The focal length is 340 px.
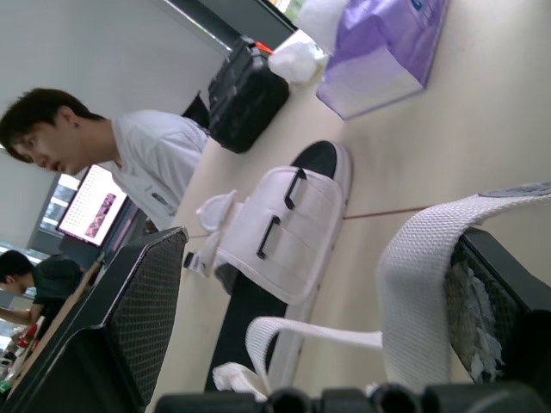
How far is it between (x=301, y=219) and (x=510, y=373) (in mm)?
221

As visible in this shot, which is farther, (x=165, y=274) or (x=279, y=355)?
(x=279, y=355)

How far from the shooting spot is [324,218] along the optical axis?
28.1 centimetres

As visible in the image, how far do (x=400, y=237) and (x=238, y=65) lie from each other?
0.588m

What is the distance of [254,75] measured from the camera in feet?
1.707

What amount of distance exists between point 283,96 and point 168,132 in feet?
1.639

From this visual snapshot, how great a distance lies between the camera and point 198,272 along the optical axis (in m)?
0.510

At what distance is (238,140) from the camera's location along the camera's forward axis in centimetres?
58.1

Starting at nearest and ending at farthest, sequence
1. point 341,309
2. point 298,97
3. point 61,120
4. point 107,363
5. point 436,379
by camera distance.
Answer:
point 107,363
point 436,379
point 341,309
point 298,97
point 61,120

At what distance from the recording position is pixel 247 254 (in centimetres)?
28.5

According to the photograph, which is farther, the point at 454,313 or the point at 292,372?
the point at 292,372

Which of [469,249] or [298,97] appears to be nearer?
[469,249]

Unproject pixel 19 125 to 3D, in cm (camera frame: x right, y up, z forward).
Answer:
(-69.8, 22.6, 89.1)

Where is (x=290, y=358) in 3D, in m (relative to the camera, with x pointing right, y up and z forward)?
(0.010, -0.110, 0.244)

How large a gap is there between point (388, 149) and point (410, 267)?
0.200 meters

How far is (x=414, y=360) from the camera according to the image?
88mm

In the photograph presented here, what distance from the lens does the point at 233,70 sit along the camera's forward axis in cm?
62.0

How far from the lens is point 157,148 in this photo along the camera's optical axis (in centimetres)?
91.9

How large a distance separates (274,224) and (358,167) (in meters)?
0.089

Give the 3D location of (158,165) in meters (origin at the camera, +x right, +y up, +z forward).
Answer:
(-0.331, 0.120, 0.936)

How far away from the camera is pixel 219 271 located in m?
0.352

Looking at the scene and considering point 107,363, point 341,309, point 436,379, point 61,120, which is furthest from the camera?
point 61,120
